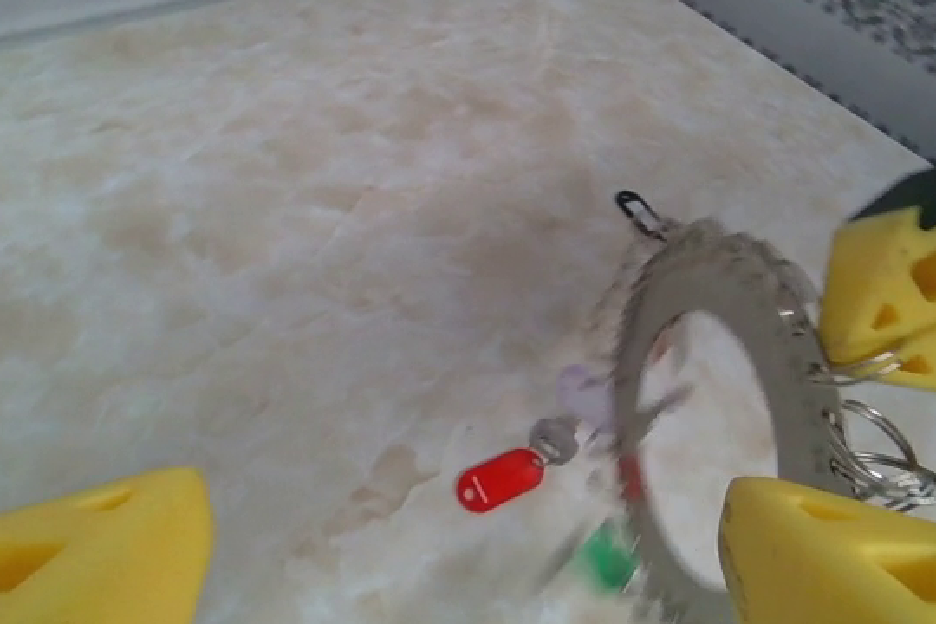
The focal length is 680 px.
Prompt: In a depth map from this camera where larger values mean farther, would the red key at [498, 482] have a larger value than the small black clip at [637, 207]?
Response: no

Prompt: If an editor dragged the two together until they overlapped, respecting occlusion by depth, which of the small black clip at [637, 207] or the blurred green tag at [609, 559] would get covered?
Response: the small black clip

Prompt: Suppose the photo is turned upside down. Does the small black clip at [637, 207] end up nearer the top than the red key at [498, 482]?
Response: no

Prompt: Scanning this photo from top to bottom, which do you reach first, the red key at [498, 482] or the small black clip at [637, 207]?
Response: the small black clip

